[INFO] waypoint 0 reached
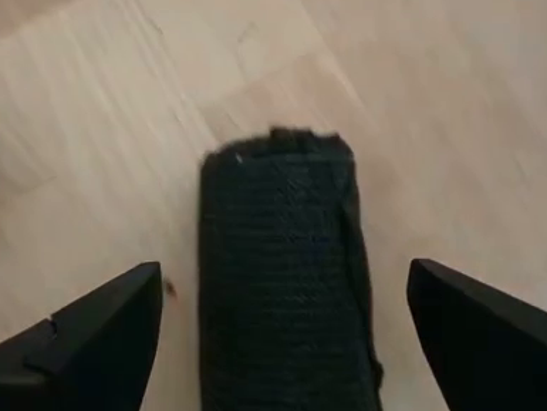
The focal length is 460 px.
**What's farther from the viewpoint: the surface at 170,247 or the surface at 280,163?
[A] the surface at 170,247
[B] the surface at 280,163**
[A]

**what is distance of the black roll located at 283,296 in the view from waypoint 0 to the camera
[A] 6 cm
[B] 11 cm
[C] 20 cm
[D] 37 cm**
[B]

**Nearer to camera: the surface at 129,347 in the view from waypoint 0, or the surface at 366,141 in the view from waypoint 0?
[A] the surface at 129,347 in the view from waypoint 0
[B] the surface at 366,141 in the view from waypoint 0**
[A]

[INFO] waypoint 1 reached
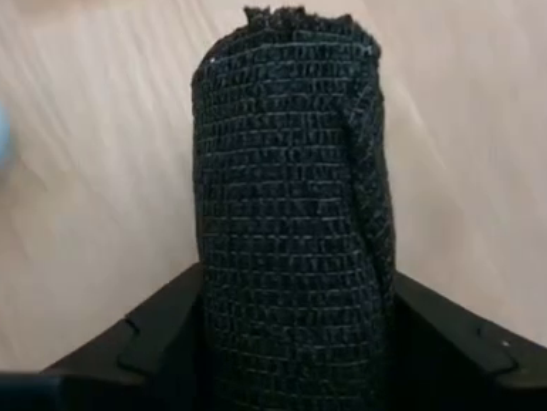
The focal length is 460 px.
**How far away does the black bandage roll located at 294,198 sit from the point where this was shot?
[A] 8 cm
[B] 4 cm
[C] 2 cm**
[A]

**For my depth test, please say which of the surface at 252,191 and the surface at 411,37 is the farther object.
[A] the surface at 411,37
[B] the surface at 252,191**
[A]

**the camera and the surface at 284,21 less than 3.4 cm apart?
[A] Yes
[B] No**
[B]

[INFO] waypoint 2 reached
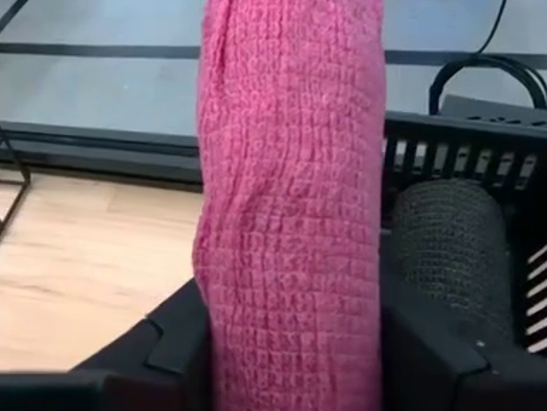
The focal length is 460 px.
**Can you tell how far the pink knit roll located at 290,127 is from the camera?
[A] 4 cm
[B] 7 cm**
[B]

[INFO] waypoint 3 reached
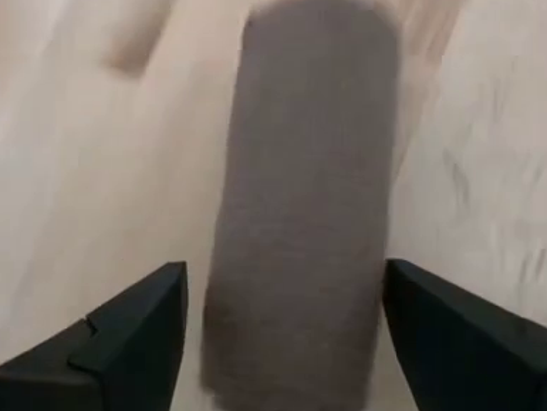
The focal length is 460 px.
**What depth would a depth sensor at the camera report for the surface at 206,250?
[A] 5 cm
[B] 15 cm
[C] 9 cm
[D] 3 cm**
[B]

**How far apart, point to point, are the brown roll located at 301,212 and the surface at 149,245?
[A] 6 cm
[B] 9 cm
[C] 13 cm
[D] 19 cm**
[A]

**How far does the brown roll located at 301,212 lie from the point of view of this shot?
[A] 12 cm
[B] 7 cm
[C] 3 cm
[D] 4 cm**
[A]

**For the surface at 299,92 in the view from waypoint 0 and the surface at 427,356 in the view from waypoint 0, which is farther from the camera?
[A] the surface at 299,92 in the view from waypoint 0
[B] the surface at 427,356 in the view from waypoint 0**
[A]

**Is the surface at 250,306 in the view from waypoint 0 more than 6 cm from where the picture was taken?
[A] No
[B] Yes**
[B]

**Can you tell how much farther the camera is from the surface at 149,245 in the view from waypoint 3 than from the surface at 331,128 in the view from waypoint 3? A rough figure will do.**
3 cm

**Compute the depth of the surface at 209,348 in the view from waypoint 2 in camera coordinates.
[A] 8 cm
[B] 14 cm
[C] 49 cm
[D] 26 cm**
[A]

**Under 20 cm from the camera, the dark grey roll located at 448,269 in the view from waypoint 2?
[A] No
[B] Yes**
[B]

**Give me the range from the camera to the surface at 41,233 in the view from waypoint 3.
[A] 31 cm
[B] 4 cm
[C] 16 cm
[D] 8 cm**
[C]

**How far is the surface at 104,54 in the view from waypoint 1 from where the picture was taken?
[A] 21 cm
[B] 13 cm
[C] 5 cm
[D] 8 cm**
[B]

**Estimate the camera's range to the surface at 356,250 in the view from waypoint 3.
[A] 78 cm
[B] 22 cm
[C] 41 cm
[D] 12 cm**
[D]

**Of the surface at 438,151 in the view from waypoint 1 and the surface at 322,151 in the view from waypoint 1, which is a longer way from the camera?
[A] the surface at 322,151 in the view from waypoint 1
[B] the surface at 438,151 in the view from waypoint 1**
[B]

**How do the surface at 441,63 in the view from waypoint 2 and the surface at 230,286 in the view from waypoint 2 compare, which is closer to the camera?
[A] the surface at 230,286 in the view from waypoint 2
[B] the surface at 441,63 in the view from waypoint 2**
[A]

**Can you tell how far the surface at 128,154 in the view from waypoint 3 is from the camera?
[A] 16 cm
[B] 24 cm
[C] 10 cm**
[A]

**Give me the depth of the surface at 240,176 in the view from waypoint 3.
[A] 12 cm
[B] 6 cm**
[A]

